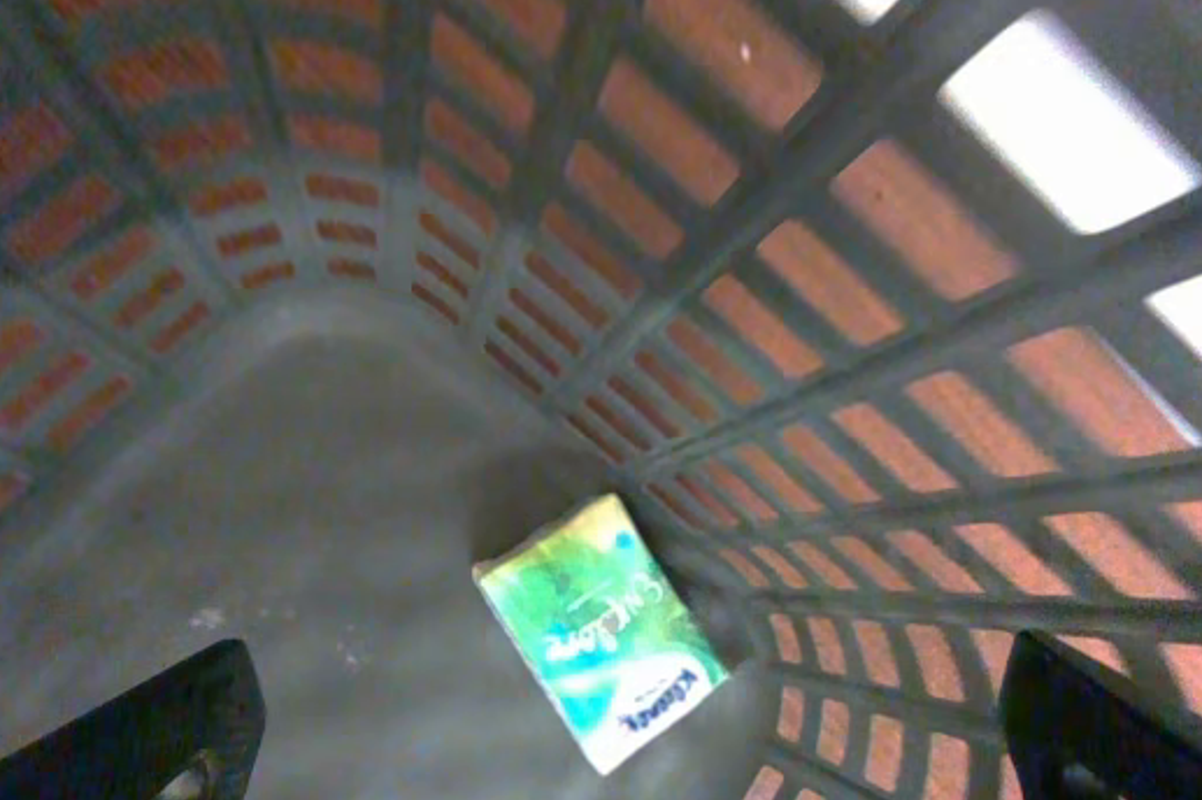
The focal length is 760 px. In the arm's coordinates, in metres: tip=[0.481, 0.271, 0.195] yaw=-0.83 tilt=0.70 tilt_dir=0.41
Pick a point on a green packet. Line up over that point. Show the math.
Green packet: at (598, 636)
Going straight down, the gripper lands at: (504, 608)
Gap right in the image ≈ 0.030 m
Gap up in the image ≈ -0.009 m
Image right, in the arm's axes = (cos(yaw), sin(yaw)) = (cos(-0.83), sin(-0.83)) = (0.675, -0.738)
Image up, in the arm's axes = (-sin(yaw), cos(yaw)) = (0.738, 0.675)
Move = gap right × image right + gap up × image up = 0.030 × (0.675, -0.738) + (-0.009) × (0.738, 0.675) = (0.014, -0.028) m
Goal = tip + move = (0.481, 0.271) + (0.014, -0.028) = (0.495, 0.243) m
Length of the move = √(0.014² + (-0.028)²) = 0.031 m
Lined up to begin with (within 0.02 m)? 0.031 ≥ 0.02, so no
